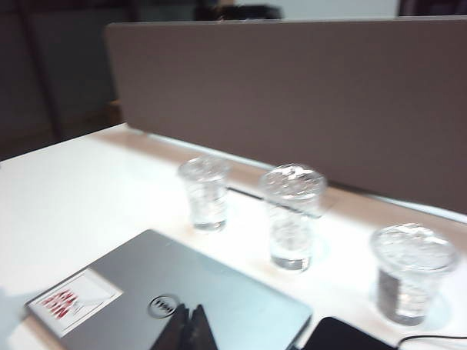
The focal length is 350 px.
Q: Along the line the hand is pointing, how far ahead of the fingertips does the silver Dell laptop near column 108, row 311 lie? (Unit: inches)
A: Around 9.5 in forward.
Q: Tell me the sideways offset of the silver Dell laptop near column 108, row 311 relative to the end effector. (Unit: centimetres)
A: Something like 14.9 cm left.
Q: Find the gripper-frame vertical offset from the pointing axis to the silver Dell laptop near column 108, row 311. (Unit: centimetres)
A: The gripper should go 30.4 cm down.
